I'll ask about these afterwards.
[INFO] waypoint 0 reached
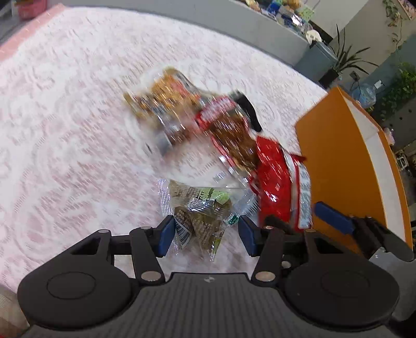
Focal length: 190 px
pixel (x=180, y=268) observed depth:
0.172 m
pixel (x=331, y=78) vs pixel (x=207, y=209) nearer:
Pixel (x=207, y=209)
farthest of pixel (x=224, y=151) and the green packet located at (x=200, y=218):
Pixel (x=224, y=151)
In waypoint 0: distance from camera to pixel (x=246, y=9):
1.099 m
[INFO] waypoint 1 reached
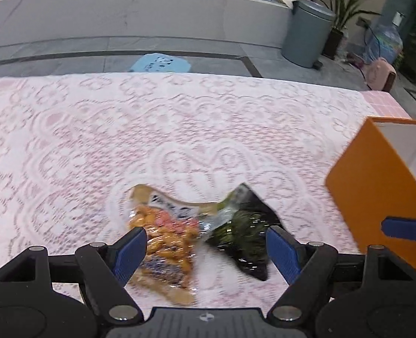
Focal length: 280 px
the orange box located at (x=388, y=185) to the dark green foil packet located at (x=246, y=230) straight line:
0.164 m
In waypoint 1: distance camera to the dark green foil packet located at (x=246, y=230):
0.260 m
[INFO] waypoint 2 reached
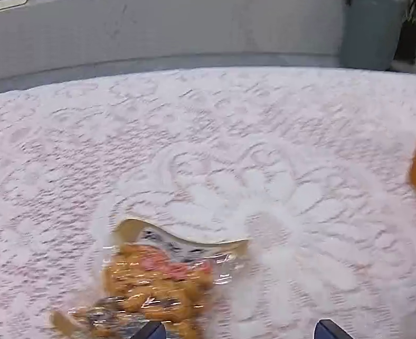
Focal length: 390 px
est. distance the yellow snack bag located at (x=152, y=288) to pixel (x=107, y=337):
0.037 m
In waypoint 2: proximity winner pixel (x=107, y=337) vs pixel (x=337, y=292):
Pixel (x=107, y=337)
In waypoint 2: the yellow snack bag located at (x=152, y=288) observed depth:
0.205 m
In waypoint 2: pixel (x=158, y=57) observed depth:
1.657 m
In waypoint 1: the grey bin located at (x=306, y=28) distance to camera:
1.441 m
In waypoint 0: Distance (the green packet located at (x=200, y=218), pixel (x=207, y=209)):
0.009 m
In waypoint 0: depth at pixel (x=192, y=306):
0.046 m
